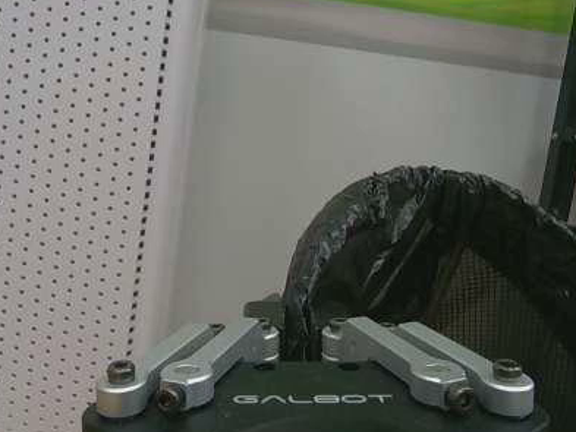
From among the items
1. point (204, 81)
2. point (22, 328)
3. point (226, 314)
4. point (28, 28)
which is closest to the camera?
point (28, 28)

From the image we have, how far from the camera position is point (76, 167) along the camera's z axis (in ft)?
2.01

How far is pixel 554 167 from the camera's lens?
41.65 inches

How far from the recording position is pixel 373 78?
1112 millimetres

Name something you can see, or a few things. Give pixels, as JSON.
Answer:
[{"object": "trash bin", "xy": [526, 305]}]

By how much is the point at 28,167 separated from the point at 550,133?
98.7cm

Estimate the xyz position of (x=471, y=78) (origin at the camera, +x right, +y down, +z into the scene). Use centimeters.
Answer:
(35.9, -27.1, 113.1)

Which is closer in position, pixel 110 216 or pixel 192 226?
pixel 110 216

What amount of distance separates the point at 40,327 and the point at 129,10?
36.0 cm

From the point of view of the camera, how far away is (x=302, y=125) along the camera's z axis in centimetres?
111.4

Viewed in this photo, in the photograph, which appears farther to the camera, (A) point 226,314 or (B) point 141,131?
(A) point 226,314

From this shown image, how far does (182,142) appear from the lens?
0.65 m

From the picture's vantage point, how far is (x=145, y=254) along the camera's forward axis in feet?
2.11

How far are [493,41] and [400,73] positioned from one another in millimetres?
193

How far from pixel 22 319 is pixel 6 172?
0.541 feet

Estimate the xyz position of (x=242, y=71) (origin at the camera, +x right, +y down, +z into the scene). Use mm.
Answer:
(-86, -277, 1084)

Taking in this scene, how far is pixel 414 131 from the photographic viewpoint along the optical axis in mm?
1138

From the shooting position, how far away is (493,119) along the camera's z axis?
1.15 metres
